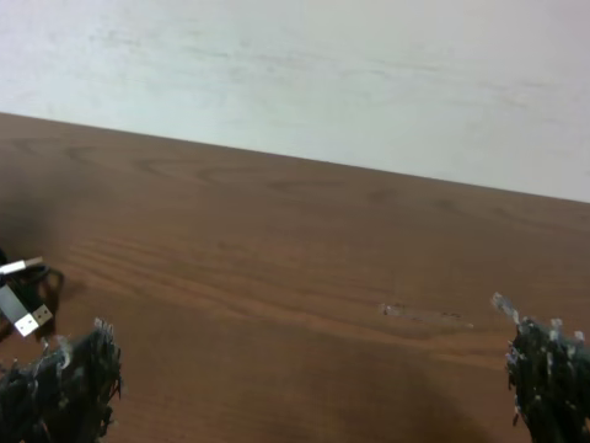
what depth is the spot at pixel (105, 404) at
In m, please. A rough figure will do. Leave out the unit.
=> 0.09
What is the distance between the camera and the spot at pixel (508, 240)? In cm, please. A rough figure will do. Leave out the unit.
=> 46
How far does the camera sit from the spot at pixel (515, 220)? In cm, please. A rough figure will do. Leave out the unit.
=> 51
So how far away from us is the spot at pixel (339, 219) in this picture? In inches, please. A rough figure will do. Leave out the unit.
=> 19
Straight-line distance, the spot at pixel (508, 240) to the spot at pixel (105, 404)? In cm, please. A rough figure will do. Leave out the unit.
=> 47
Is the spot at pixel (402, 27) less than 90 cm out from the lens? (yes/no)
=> Yes.
